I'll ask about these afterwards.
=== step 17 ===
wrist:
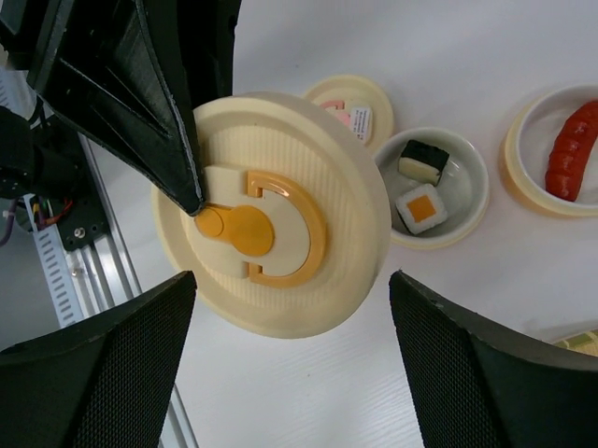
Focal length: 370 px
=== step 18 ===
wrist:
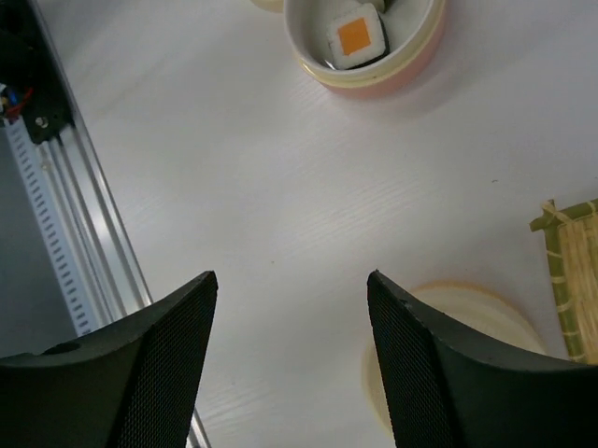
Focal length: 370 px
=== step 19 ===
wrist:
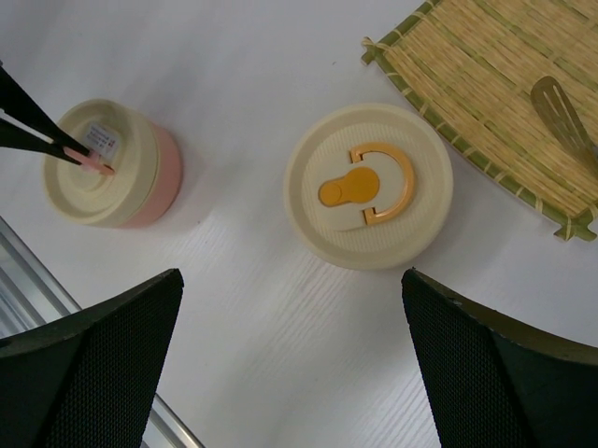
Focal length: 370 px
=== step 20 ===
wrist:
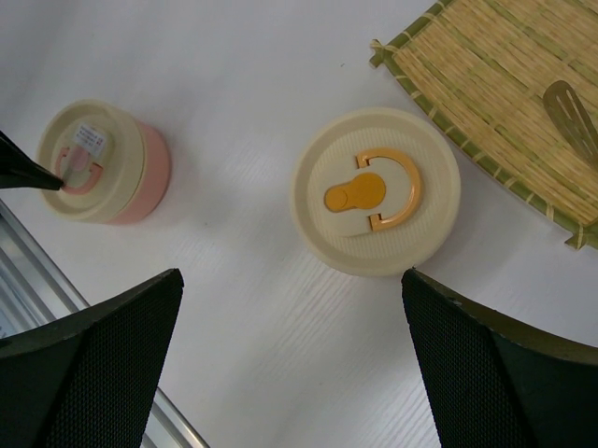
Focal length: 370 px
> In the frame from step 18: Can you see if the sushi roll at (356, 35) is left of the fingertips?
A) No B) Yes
A) No
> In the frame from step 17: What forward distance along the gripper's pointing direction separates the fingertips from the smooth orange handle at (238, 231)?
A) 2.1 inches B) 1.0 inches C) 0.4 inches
B) 1.0 inches
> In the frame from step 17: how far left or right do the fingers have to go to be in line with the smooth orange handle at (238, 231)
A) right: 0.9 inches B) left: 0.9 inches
B) left: 0.9 inches
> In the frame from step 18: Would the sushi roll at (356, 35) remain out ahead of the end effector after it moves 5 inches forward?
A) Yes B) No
A) Yes
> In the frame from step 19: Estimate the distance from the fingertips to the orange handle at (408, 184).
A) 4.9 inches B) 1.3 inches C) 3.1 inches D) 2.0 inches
A) 4.9 inches
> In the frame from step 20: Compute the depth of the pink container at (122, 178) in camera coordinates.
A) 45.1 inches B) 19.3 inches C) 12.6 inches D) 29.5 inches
C) 12.6 inches
